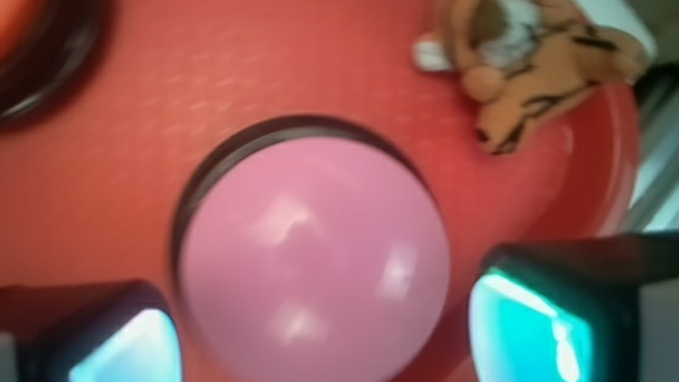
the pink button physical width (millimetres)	70
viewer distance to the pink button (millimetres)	102
